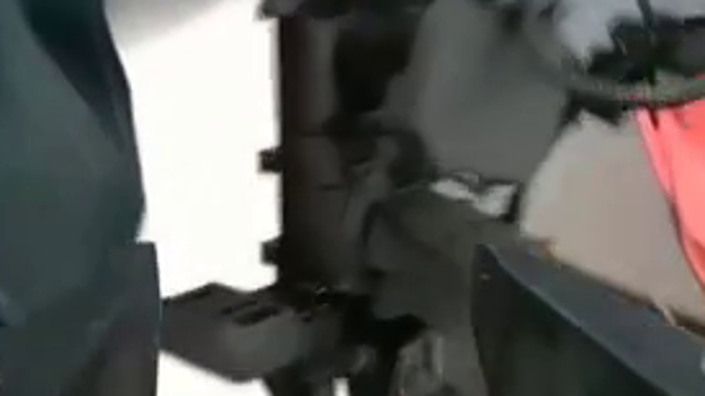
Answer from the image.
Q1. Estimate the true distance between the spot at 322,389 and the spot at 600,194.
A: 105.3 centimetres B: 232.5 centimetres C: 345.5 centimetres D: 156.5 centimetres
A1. B

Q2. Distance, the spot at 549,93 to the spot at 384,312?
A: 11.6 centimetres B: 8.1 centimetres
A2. A

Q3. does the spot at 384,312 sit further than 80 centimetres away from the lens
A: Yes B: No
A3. B

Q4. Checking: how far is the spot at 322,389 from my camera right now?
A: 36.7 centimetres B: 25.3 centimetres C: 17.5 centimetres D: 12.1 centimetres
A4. A

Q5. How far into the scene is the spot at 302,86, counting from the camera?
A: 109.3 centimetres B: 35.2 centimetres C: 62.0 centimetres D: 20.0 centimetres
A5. B

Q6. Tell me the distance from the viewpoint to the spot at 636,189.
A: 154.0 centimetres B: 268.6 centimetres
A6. B

